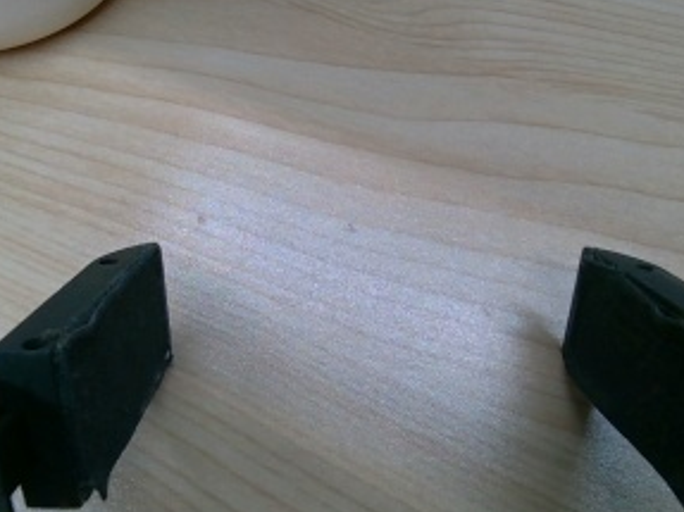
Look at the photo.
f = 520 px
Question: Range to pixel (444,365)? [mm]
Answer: 102 mm

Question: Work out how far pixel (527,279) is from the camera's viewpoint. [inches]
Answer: 4.4 in

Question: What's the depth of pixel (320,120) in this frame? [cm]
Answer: 12.9 cm

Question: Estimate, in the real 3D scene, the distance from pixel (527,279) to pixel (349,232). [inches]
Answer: 1.5 in

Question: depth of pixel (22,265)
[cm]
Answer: 10.9 cm

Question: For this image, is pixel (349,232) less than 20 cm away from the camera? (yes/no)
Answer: yes

